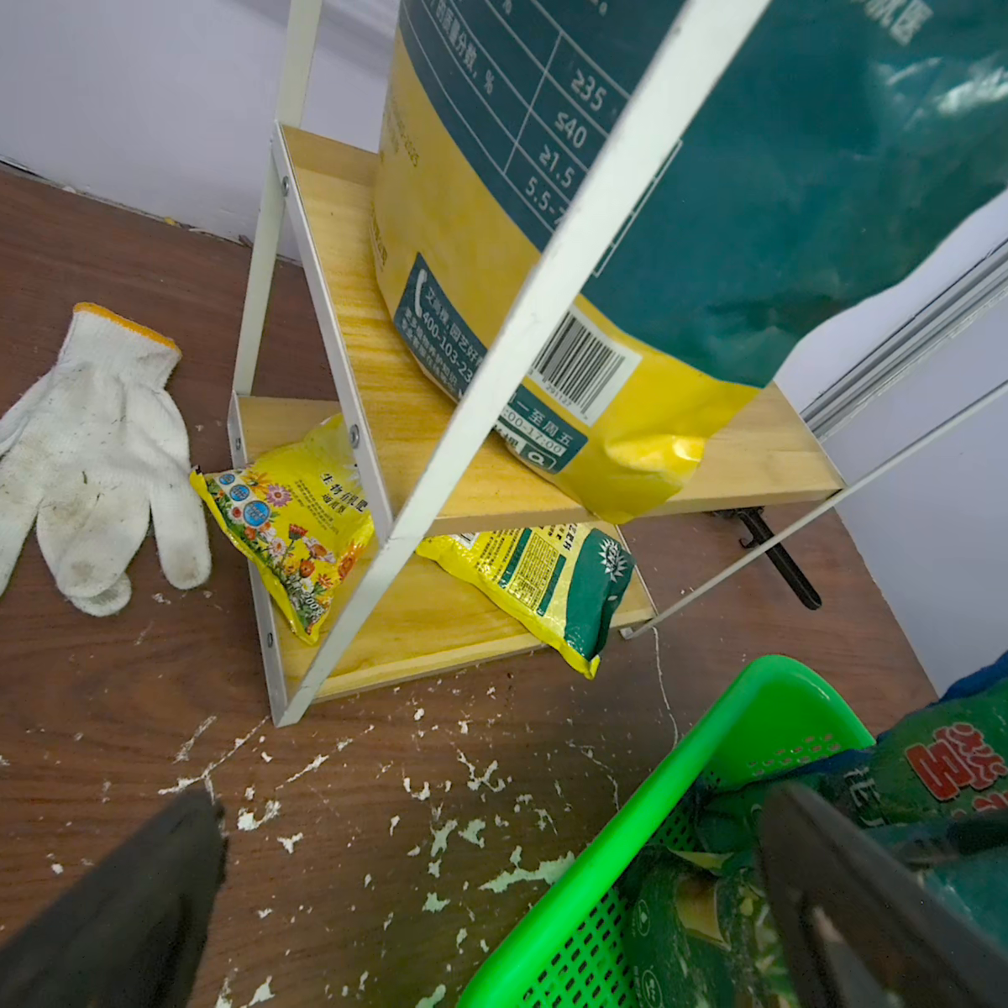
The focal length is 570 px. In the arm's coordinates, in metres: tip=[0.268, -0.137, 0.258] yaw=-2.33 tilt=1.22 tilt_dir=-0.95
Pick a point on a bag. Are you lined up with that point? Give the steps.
Bag: at (674, 219)
Spot straight below the gripper: (237, 942)
Error right in the picture ~ 0.015 m
Error up in the picture ~ 0.098 m
Picture right, in the arm's axes = (cos(yaw), sin(yaw)) = (cos(-2.33), sin(-2.33)) = (-0.688, -0.725)
Picture up, in the arm's axes = (-sin(yaw), cos(yaw)) = (0.725, -0.688)
Move = error right * picture right + error up * picture up = 0.015 * (-0.688, -0.725) + 0.098 * (0.725, -0.688) = (0.061, -0.078) m
New position = tip + move = (0.268, -0.137) + (0.061, -0.078) = (0.329, -0.215) m
Length of the move = sqrt(0.061**2 + (-0.078)**2) = 0.099 m
Lined up (within 0.02 m)? 0.099 >= 0.02, so no
